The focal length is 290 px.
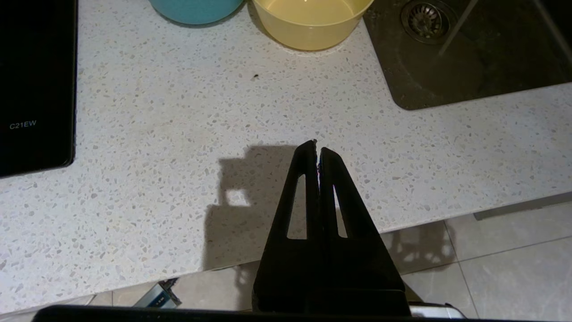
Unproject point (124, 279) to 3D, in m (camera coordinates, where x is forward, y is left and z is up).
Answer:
(0.220, 0.123, -0.088)

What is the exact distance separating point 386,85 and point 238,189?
0.171 m

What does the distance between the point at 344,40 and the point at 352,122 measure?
9.3 cm

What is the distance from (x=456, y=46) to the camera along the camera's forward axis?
299mm

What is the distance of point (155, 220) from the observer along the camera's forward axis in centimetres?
23.7

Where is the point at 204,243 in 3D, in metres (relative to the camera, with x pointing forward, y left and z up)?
(0.230, 0.065, -0.063)

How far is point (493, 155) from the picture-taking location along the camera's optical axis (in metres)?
0.259

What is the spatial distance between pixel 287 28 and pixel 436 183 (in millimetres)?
187

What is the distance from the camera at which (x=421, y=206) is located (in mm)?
243

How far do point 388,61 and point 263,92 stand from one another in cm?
12.8

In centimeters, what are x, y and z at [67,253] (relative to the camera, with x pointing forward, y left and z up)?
(22.9, 17.3, -7.1)

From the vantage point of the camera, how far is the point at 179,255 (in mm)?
227

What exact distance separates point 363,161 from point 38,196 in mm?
276

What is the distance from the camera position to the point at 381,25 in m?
0.306

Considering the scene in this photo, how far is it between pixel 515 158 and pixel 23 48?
472mm

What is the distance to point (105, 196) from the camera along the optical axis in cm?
24.3

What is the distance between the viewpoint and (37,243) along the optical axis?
23.1 centimetres

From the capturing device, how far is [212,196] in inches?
9.58
